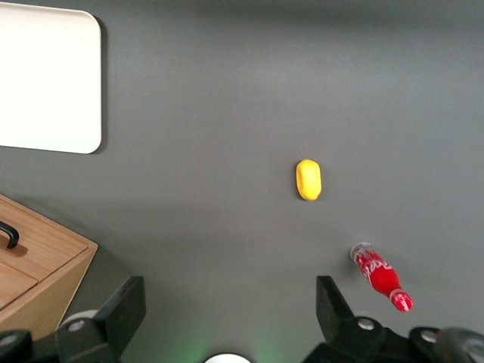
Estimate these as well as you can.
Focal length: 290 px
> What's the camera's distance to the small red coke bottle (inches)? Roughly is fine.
about 21 in
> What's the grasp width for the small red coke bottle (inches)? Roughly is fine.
about 2 in
